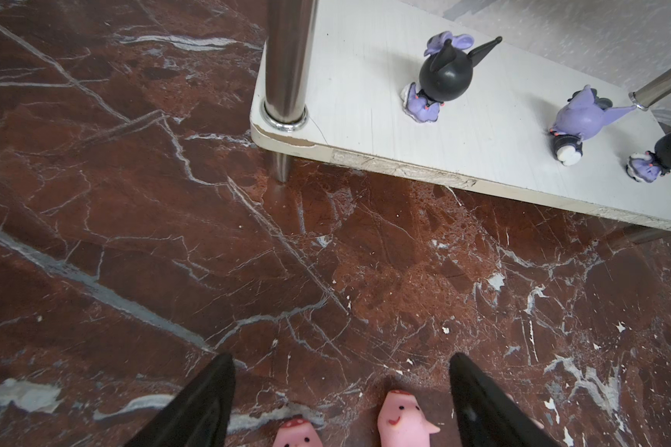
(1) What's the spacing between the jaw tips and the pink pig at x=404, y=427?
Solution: around 9.6 cm
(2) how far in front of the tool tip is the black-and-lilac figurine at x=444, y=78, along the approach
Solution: around 13.2 cm
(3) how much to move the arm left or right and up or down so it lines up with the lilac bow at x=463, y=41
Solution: right 8.0 cm; up 11.1 cm
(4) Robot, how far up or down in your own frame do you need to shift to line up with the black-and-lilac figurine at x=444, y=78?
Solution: up 9.0 cm
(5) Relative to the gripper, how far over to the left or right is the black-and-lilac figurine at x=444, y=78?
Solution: right 6.7 cm
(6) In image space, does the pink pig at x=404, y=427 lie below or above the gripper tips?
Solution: below
